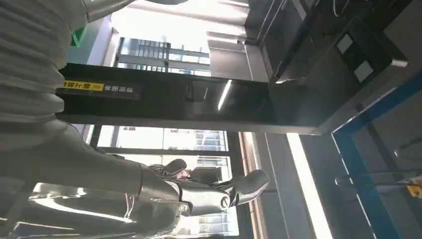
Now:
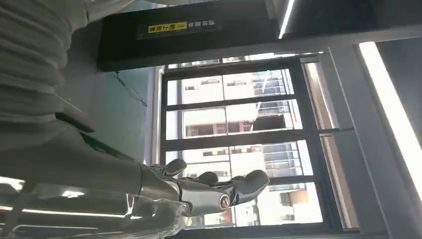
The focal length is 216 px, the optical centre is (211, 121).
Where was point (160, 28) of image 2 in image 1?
[73, 84]
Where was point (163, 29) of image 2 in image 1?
[76, 86]
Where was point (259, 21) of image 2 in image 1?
[177, 97]
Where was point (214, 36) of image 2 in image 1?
[129, 104]
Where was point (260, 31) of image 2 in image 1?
[176, 107]
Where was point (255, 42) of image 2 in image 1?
[168, 117]
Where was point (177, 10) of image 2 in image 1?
[98, 71]
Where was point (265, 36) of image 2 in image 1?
[180, 112]
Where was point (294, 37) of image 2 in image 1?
[206, 118]
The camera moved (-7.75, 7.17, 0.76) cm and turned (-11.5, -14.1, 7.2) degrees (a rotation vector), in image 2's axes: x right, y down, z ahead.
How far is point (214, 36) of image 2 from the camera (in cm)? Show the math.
Match in image 1: (129, 104)
Lens distortion: small
With the camera's turn undone = (129, 104) rotated by (11.5, 14.1, -7.2) degrees = (180, 68)
Parallax in x = 180 − 214 = -34 px
Pixels from centre = 180 − 211 = -31 px
Depth = (focal length × move right − pixels from centre × move ahead) / parallax = (216 × (-7.75) − (-31) × 0.76) / (-34) = (-1674 − (-23.56)) / (-34) = -1650.44 / (-34) = 48.5 cm
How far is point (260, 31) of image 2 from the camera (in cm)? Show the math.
Match in image 1: (176, 107)
Lens distortion: small
With the camera's turn undone = (176, 107) rotated by (11.5, 14.1, -7.2) degrees = (225, 64)
Parallax in x = 225 − 260 = -35 px
Pixels from centre = 225 − 211 = 14 px
Depth = (focal length × move right − pixels from centre × move ahead) / parallax = (216 × (-7.75) − 14 × 0.76) / (-35) = (-1674 − 10.64) / (-35) = -1684.64 / (-35) = 48.1 cm
